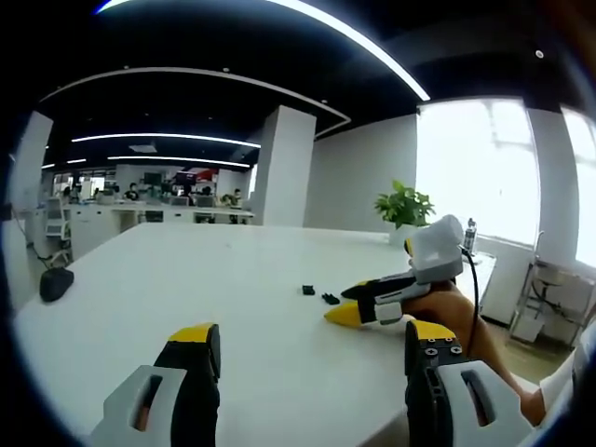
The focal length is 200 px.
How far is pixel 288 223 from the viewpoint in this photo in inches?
144.47

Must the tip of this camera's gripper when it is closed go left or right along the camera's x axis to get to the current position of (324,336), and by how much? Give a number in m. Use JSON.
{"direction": "right", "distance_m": 0.024}

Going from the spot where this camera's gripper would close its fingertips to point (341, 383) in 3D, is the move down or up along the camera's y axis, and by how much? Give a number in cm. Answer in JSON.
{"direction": "down", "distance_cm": 7.9}

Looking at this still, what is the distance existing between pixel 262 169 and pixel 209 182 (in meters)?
2.254

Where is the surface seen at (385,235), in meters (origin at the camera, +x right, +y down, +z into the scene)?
(0.628, 0.007, 1.483)

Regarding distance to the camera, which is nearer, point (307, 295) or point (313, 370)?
point (313, 370)

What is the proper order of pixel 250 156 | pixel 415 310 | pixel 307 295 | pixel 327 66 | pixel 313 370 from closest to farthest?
1. pixel 313 370
2. pixel 415 310
3. pixel 307 295
4. pixel 327 66
5. pixel 250 156

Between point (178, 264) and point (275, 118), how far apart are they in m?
3.643

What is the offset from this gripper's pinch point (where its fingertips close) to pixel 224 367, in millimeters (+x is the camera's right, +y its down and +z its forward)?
(-69, 67, 9)

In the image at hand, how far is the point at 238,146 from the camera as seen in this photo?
15.595 ft

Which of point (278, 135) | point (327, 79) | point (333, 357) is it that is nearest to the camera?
point (333, 357)

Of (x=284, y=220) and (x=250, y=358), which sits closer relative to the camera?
(x=250, y=358)

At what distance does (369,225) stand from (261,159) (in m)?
2.332

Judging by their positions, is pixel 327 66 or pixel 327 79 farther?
pixel 327 79

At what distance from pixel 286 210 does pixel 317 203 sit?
760 millimetres

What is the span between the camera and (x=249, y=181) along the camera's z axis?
202.11 inches

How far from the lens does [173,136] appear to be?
3.609 metres

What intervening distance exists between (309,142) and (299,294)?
389.7 cm

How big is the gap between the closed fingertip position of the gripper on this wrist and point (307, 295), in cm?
19.6

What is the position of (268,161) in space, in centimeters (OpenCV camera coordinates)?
(-67.0, -129.2, 328.8)

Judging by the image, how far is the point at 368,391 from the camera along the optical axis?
4.75 inches

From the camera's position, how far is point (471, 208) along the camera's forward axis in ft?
5.633

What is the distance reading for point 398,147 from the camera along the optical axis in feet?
8.244

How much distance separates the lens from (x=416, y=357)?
0.217ft

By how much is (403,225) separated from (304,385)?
1008 mm

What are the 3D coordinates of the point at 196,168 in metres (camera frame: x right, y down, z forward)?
(-3.154, -1.907, 4.810)

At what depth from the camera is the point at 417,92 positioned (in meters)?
1.617
